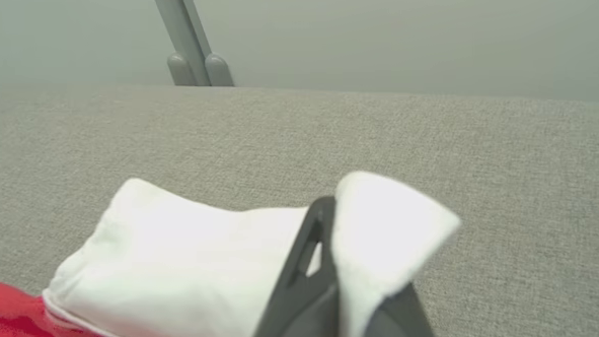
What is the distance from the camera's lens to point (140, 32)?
814 millimetres

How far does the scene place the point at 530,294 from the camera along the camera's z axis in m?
0.196

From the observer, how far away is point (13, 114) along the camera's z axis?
453 mm

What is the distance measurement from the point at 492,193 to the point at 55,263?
0.746 ft

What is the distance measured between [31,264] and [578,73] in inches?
21.49

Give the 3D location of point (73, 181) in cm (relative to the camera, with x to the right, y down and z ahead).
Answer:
(-14.6, 0.8, 33.0)

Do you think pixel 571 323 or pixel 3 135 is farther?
pixel 3 135

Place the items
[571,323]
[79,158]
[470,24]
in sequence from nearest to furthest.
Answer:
[571,323], [79,158], [470,24]

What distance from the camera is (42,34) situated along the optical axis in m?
0.909

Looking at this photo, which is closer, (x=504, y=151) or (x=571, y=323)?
(x=571, y=323)

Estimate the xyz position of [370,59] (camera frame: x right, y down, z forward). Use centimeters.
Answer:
(9.4, -14.3, 65.8)

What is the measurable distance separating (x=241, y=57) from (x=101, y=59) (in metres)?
0.291

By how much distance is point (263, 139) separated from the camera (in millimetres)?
325

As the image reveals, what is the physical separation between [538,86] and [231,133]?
404mm

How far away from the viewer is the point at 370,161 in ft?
0.926

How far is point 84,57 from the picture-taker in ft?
2.968

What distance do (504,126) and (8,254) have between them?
290 millimetres

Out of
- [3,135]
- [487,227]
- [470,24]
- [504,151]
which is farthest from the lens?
[470,24]

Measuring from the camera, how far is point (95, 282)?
0.495 feet

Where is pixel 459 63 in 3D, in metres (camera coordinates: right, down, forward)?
(0.195, -0.127, 0.601)

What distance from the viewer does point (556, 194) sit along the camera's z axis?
0.234 m

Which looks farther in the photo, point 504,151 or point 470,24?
point 470,24

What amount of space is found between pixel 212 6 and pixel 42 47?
16.00 inches
